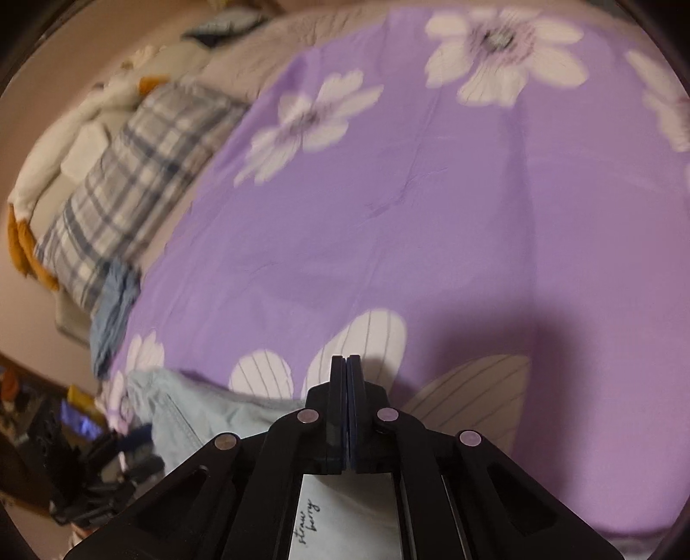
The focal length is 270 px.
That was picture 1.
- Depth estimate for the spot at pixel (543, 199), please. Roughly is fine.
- 13 cm
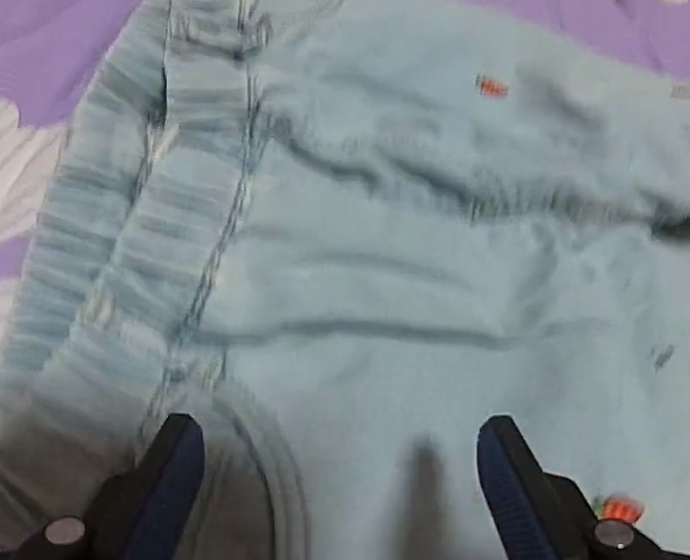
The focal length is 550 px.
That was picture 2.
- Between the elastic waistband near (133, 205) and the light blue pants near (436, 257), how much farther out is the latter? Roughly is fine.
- 3 cm
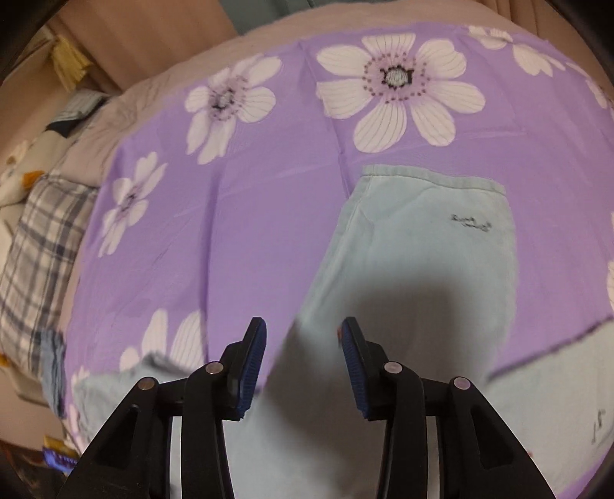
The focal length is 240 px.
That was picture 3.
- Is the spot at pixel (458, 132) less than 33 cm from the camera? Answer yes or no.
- yes
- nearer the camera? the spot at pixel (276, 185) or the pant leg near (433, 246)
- the pant leg near (433, 246)
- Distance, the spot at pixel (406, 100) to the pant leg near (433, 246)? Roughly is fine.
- 20 cm
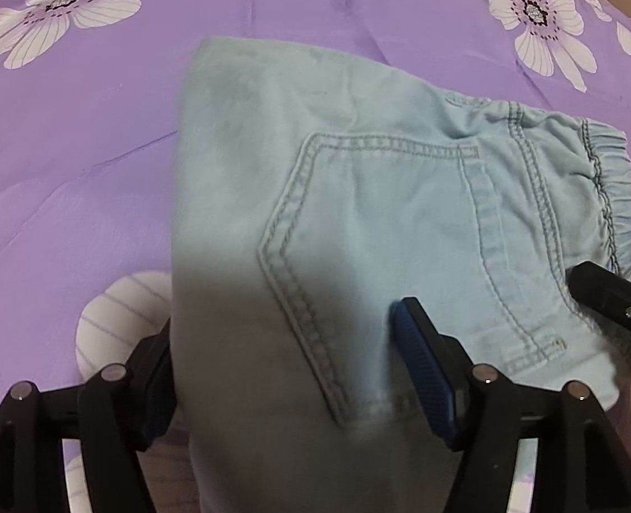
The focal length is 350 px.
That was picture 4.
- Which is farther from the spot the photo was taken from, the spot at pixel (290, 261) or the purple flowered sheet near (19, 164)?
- the purple flowered sheet near (19, 164)
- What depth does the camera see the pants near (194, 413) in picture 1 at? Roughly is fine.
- 16 cm
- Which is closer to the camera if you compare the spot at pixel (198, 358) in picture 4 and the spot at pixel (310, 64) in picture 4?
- the spot at pixel (198, 358) in picture 4
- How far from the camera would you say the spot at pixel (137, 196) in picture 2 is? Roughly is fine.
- 16 cm
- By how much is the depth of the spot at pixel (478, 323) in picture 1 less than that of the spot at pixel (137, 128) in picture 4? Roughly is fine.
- 4 cm
